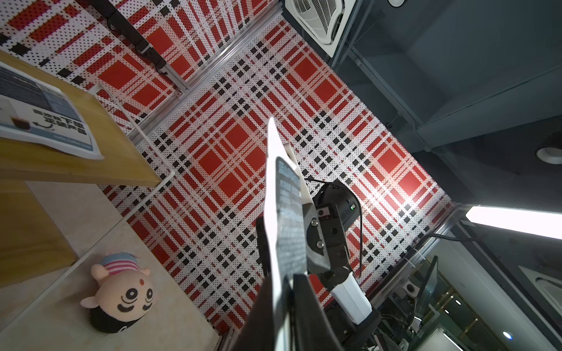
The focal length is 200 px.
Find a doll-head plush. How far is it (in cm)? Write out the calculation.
Position in the image: (121, 301)
Edges: (97, 264), (137, 320)
Apparent span = √((137 − 97)² + (320 − 264)²) = 69 px
Actual span ≈ 14.8 cm
Distance = focal length × actual span ÷ apparent span = 200 × 14.8 ÷ 69 = 42.9 cm
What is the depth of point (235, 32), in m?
0.759
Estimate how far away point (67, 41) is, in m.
0.431
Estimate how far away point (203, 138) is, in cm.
77.8
